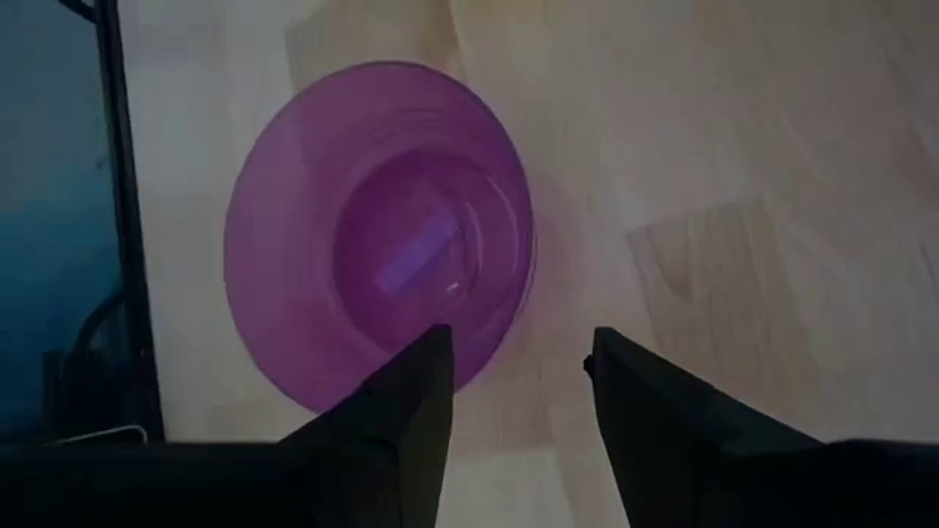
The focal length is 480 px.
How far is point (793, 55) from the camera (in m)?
0.152
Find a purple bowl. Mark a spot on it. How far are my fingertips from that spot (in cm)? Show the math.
Where the fingertips would meet: at (518, 347), depth: about 10.9 cm
Purple bowl: at (379, 236), depth: about 19.6 cm
Ahead = object depth - fingertip depth = 19.6 - 10.9 = 8.7 cm
Right of the fingertips: about -4.9 cm
Down from the fingertips: about -3.1 cm
Distance = sqrt(ahead^2 + right^2 + down^2) = sqrt(8.7^2 + (-4.9)^2 + (-3.1)^2) = 10.5 cm
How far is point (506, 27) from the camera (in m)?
0.192
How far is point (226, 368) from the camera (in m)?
0.236
